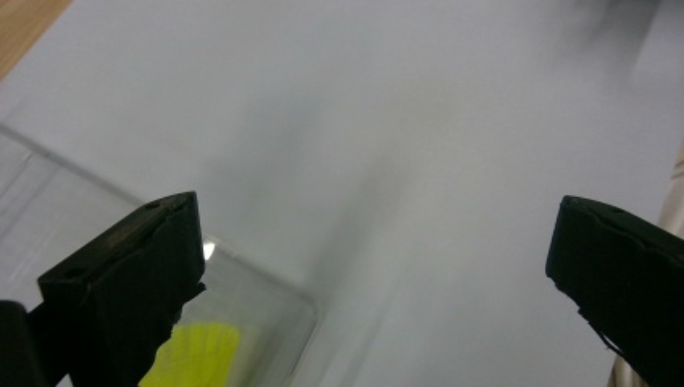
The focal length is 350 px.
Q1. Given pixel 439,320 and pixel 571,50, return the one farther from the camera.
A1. pixel 571,50

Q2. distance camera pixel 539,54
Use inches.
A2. roughly 11.5 in

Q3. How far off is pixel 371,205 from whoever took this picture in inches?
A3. roughly 10.1 in

